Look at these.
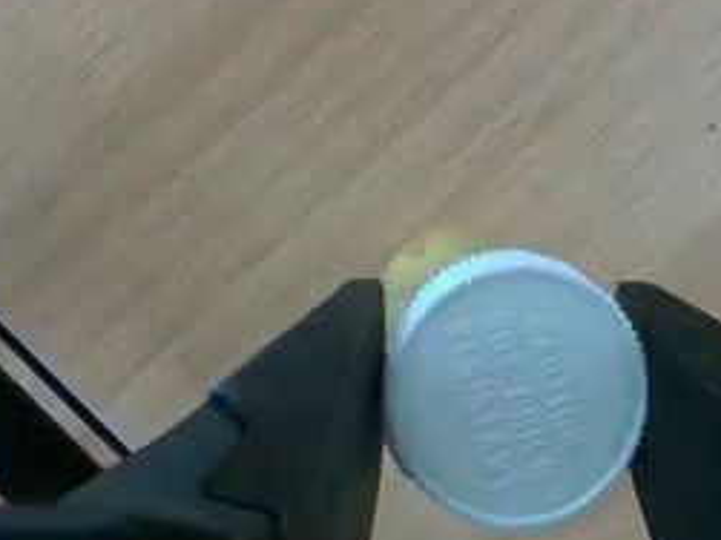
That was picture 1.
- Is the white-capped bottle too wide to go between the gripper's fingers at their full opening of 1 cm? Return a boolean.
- true
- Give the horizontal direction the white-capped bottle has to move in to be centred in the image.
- left
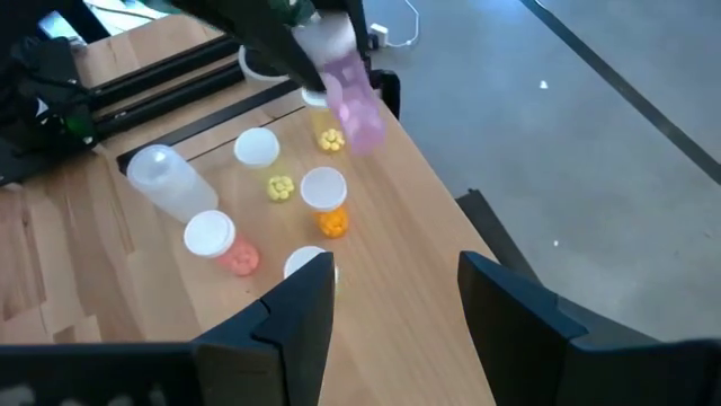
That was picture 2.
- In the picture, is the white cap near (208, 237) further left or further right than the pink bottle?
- left
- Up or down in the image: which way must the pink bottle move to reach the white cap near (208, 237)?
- down
